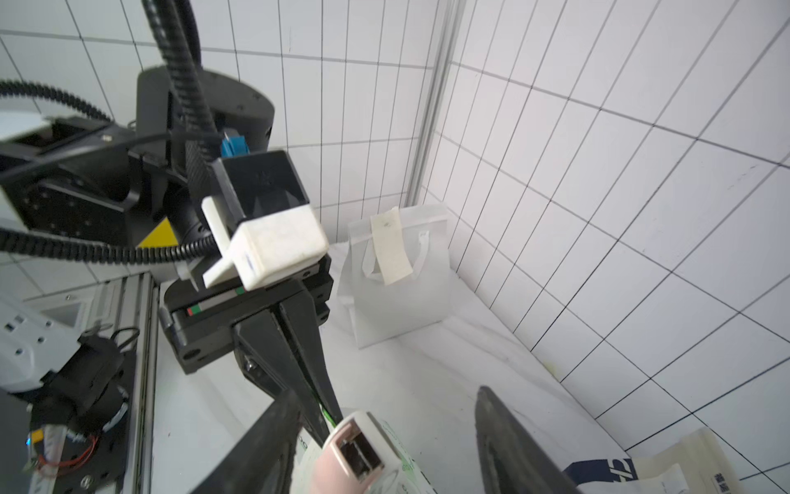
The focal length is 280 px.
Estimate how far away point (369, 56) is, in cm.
63.1
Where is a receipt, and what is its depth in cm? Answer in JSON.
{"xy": [390, 245], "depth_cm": 54.4}
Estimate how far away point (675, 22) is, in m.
0.370
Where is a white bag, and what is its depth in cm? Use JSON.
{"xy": [397, 299], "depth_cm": 57.7}
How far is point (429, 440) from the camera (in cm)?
46.8
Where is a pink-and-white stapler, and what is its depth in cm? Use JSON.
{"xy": [355, 457], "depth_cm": 12.3}
